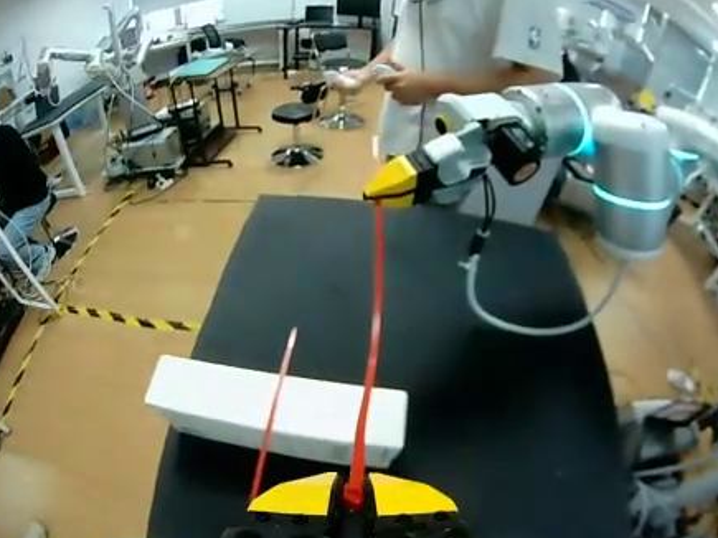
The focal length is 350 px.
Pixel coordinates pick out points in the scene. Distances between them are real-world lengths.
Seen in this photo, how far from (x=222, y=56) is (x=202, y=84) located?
2.22 metres

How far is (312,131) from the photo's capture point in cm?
274.7

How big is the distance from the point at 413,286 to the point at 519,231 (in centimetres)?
31.6

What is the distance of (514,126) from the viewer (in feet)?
1.04

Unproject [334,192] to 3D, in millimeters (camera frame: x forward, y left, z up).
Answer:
(2119, 150, 475)

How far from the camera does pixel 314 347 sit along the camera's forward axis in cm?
49.1

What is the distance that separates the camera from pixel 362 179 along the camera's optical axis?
2.24m

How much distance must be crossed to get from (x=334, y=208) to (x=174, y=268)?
128.4cm

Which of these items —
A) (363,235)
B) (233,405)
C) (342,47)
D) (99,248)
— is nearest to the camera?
(233,405)

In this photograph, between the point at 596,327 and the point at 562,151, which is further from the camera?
the point at 596,327

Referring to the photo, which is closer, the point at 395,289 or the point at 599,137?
the point at 599,137

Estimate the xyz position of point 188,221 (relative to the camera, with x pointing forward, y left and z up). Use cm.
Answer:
(188.5, 99.2, 30.7)

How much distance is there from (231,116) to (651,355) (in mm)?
3730

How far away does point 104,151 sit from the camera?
2.55 m

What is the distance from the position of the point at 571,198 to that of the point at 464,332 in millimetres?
2061

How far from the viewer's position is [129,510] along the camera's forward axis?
824mm

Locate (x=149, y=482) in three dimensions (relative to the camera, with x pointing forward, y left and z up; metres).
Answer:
(0.915, 0.767, -0.733)

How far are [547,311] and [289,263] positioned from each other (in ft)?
1.54

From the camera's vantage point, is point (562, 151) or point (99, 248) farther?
point (99, 248)

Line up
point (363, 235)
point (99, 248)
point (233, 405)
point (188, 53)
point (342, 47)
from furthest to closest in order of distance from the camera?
point (188, 53), point (342, 47), point (99, 248), point (363, 235), point (233, 405)

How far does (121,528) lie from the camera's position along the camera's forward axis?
2.518 feet

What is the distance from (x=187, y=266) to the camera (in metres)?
1.64

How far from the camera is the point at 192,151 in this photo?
2.30 m
